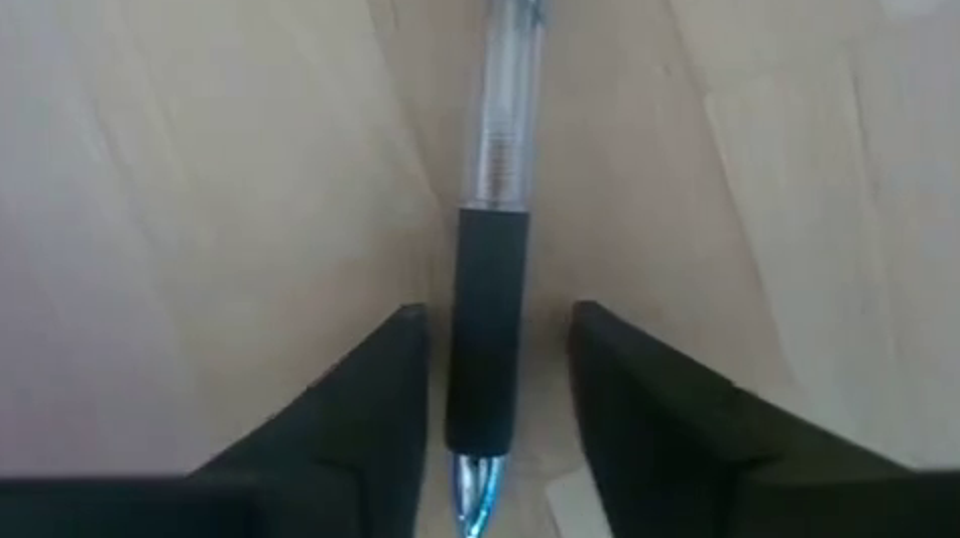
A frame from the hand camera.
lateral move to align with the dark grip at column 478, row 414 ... 0.4 cm left
